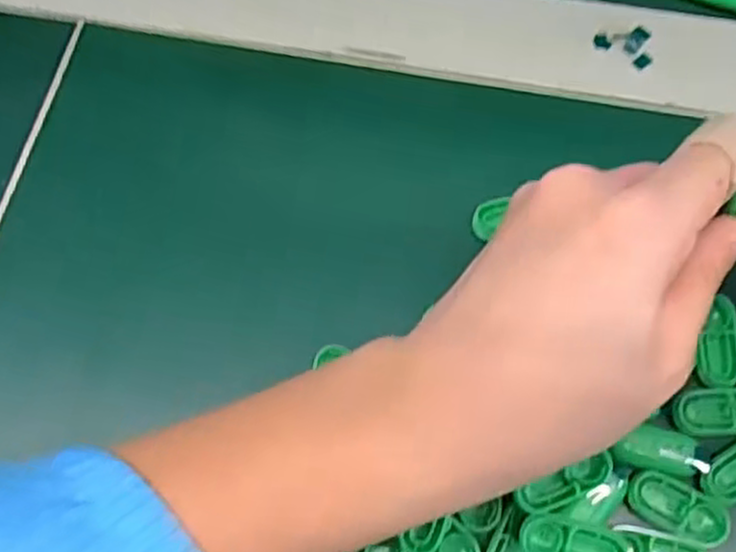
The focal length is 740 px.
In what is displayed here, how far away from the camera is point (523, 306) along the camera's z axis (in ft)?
0.60

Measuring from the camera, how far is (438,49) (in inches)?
12.63

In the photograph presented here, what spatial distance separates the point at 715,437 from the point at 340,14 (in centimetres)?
23.4

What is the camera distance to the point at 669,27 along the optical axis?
1.031 feet

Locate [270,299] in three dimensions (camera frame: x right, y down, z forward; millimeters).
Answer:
(-40, 9, 312)

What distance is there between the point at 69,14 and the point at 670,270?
0.29 metres

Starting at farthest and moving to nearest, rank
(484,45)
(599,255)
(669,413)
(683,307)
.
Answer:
(484,45) > (669,413) > (683,307) > (599,255)

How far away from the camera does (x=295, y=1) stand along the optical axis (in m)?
0.34

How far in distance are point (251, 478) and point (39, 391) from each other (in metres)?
0.14

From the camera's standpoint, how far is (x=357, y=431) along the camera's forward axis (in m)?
0.19

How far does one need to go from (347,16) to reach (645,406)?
22.5cm

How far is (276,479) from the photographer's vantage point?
0.616 ft

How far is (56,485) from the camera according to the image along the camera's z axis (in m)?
0.20

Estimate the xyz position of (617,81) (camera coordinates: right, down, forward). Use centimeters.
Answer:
(10.8, -8.5, 30.8)

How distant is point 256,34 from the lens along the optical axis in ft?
1.07

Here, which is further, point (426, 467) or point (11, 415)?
point (11, 415)

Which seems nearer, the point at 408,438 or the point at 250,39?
the point at 408,438

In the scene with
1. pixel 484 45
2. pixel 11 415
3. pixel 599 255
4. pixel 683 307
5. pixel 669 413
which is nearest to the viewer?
pixel 599 255

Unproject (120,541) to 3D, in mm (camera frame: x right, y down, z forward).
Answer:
(-58, 63, 186)

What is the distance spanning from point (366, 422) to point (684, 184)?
102 mm

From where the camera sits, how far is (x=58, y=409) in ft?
0.95

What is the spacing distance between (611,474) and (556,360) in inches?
3.53
